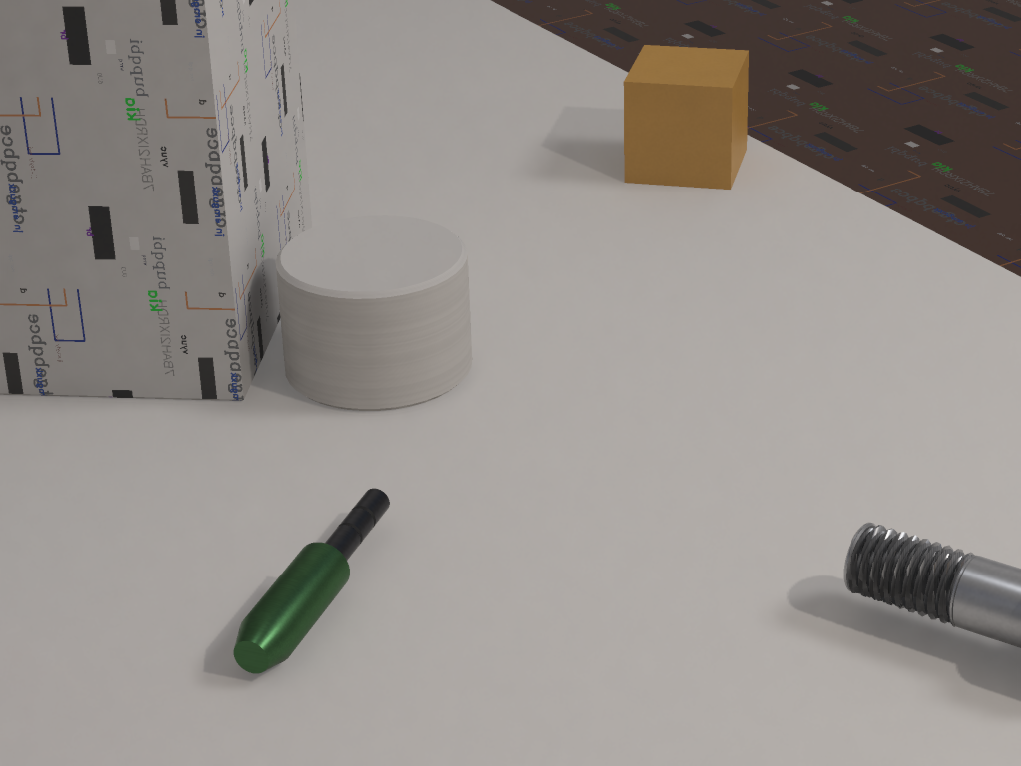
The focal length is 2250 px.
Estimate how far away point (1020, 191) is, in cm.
229.1
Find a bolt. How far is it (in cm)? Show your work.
Location: (935, 581)
Edges: (928, 615), (950, 547)
Span in the image = sqrt((950 - 928)**2 + (615 - 547)**2) = 71 px
Physical span ~ 1.5 cm
Distance from the camera = focal length * physical span / span in the image = 2250 * 1.5 / 71 = 47.5 cm
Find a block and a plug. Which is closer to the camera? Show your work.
Block: at (686, 117), depth ~ 67.4 cm
Plug: at (304, 589), depth ~ 47.4 cm
Depths: 47.4 < 67.4
Closer to the camera: plug
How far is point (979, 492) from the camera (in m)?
0.522
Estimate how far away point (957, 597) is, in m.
0.457
